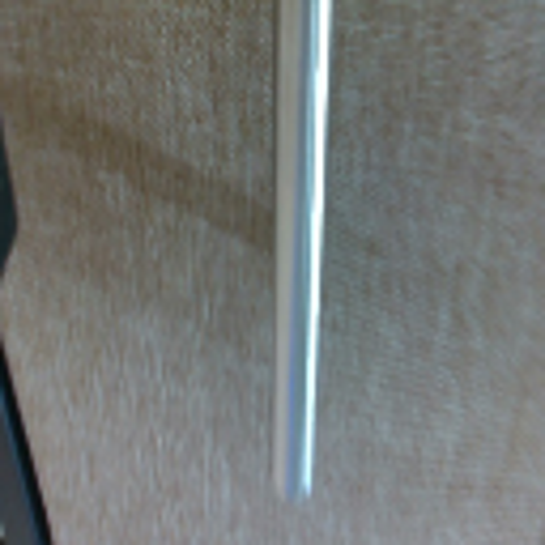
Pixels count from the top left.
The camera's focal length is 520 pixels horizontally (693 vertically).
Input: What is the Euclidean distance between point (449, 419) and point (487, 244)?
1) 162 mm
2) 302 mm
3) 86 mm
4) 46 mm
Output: 4) 46 mm
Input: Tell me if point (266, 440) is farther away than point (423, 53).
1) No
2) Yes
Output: 2) Yes
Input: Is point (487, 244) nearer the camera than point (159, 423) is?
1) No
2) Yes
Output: 2) Yes
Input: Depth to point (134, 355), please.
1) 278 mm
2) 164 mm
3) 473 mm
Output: 2) 164 mm
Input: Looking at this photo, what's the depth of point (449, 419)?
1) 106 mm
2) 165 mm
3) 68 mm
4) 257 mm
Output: 2) 165 mm
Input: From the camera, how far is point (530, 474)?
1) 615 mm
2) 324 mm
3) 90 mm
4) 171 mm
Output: 4) 171 mm
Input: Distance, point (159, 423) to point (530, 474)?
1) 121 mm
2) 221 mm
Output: 1) 121 mm
